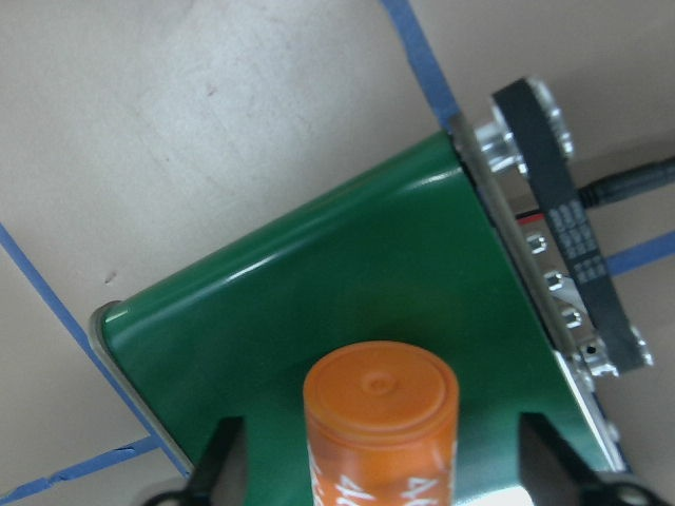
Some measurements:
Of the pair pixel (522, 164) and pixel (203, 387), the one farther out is pixel (203, 387).
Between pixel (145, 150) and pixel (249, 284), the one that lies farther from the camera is pixel (145, 150).
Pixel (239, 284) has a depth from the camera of 173 millimeters.
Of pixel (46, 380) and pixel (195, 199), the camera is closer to pixel (195, 199).
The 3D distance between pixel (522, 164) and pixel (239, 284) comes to 101 millimeters.
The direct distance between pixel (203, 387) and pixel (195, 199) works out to 97 millimeters.
